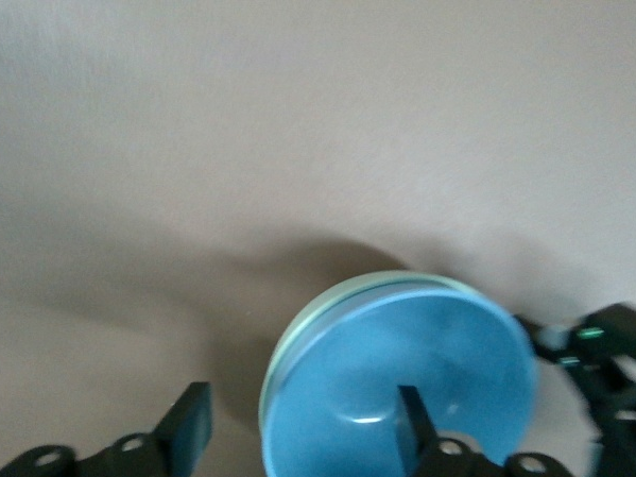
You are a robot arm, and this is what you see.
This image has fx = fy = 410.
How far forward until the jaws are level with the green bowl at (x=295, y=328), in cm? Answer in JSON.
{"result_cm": 1.2}
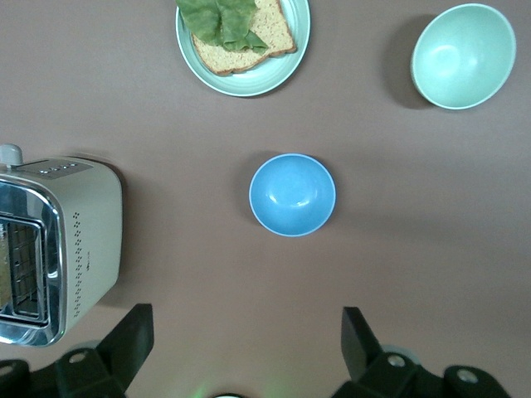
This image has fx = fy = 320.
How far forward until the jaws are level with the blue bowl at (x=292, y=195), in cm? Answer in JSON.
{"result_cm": 39.3}
